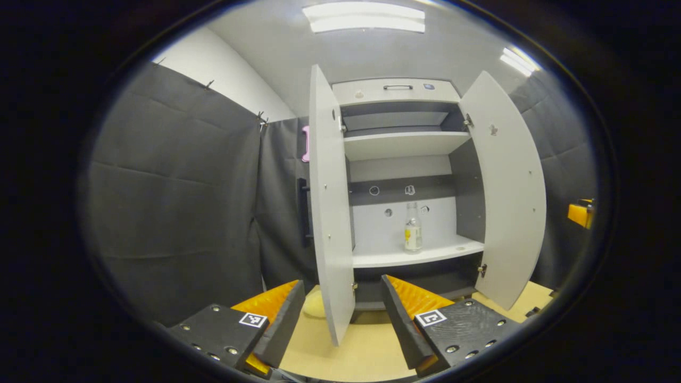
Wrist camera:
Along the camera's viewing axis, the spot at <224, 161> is 87.4 cm out.
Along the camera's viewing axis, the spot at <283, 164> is 115.0 cm out.
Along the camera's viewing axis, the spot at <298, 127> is 122.6 cm out.
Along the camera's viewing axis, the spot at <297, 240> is 102.8 cm out.
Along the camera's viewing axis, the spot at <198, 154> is 67.5 cm out.
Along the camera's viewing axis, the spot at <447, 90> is 47.3 cm out.
